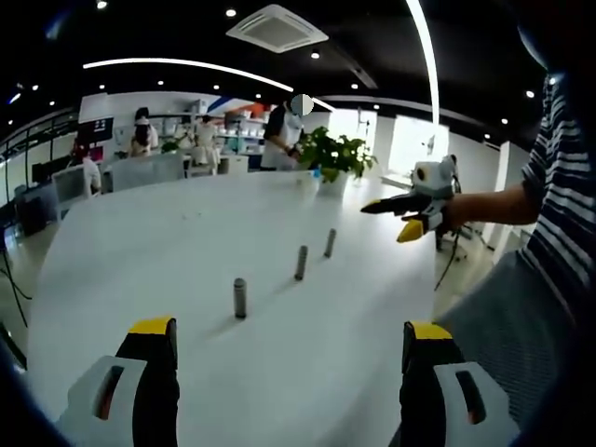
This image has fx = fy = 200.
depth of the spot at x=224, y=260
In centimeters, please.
approx. 33.3cm
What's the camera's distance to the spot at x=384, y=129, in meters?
approx. 4.292m
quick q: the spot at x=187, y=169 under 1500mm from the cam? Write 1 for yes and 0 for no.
0
